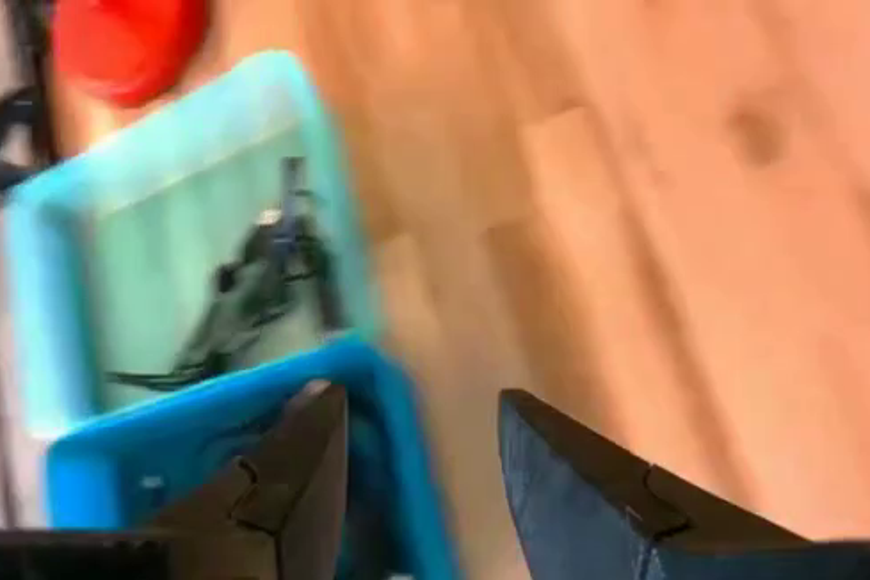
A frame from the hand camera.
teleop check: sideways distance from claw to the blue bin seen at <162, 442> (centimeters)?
Should be 17 cm left.
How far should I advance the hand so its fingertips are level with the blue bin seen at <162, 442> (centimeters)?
About 27 cm along the axis.
